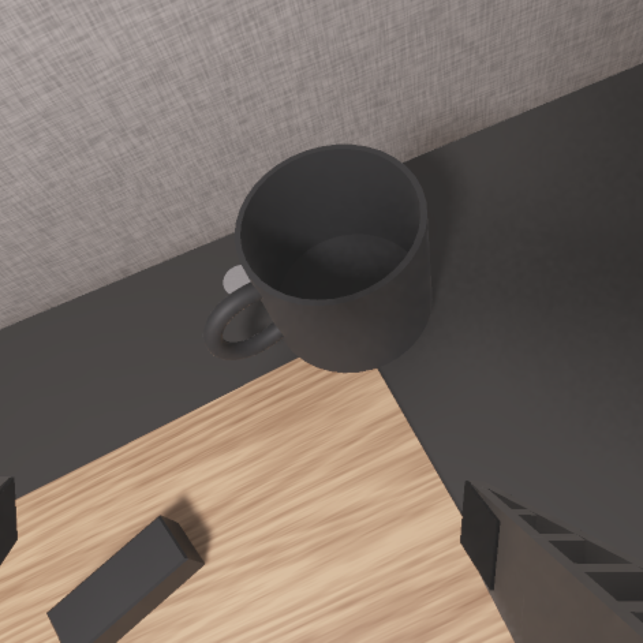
side shift to align with the coin:
Left 0.2 in.
the block L/R of the gripper:
Left.
the mug lateral side vs the fingertips:
Right.
fingertips → point 77,518:
10.4 in.
left or right from the gripper to point 617,314:
Right.
